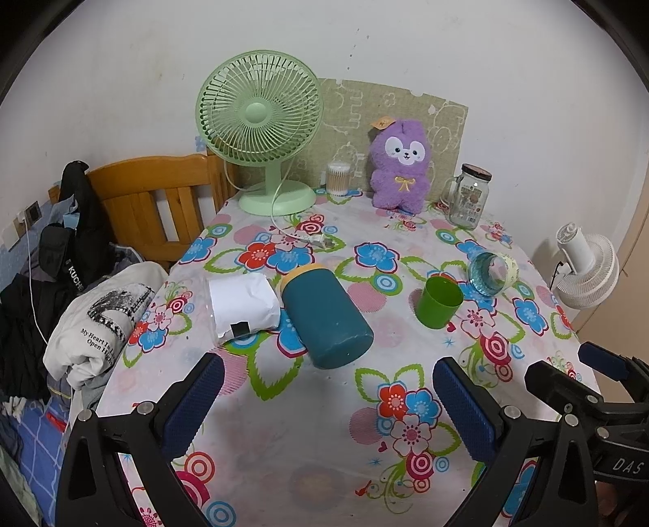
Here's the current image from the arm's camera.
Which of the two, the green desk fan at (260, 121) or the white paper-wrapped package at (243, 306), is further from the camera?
The green desk fan is farther.
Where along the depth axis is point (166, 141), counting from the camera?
21.3 inches, roughly.
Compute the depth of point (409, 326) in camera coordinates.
Point (409, 326) sits about 11.4 inches away.
